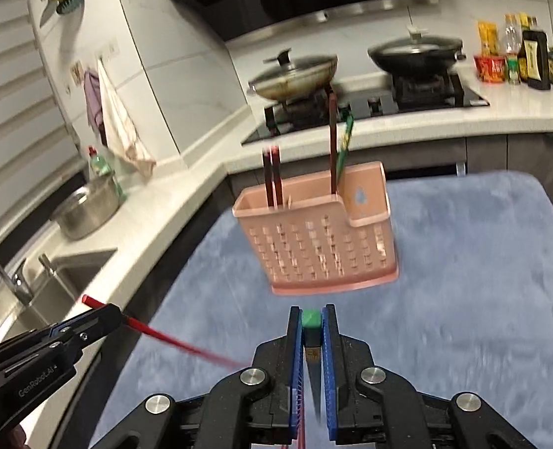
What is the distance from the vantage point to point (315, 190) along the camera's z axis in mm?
398

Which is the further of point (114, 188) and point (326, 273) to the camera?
point (114, 188)

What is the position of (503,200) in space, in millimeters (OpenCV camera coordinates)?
(385, -47, 421)

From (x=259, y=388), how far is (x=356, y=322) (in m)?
0.313

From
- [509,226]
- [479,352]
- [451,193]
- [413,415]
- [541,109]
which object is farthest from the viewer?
[541,109]

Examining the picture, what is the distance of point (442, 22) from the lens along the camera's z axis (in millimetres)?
893

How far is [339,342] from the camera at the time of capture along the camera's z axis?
92mm

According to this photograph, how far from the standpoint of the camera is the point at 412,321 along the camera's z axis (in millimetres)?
324

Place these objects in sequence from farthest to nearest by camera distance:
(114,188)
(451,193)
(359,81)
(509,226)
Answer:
(359,81) → (114,188) → (451,193) → (509,226)

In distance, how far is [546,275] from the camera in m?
0.279

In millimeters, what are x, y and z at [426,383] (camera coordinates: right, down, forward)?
(150, 163, 256)

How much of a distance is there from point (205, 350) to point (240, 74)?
123.8 centimetres

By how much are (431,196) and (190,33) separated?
1030mm

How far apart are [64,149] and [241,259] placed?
0.952m

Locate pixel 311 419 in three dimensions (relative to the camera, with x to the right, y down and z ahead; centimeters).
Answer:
(3.1, 20.2, 27.3)

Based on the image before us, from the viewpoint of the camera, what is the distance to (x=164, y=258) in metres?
0.649

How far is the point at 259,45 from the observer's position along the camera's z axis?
118.2 cm

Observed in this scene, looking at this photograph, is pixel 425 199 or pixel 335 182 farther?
pixel 425 199

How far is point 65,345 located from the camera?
0.122m

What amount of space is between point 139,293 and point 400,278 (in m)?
0.491

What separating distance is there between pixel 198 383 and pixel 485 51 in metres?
1.377

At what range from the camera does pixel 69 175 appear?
991 millimetres

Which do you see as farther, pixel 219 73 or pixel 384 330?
pixel 219 73
